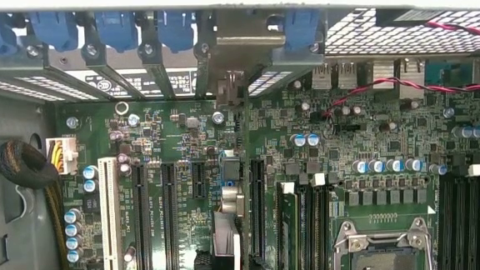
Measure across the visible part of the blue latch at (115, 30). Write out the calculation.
Physical size: about 1.2 cm
Edges: (99, 33), (136, 28)
Apparent size = sqrt((136 - 99)^2 + (33 - 28)^2) = 37 px
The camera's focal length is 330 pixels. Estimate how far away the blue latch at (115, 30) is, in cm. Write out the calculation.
Depth = focal length * physical size / apparent size = 330 * 1.2 / 37 = 10.7 cm
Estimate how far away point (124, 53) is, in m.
0.120
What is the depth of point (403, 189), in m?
0.241
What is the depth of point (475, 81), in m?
0.219
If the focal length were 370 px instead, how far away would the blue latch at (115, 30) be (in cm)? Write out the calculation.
Depth = focal length * physical size / apparent size = 370 * 1.2 / 37 = 12.0 cm
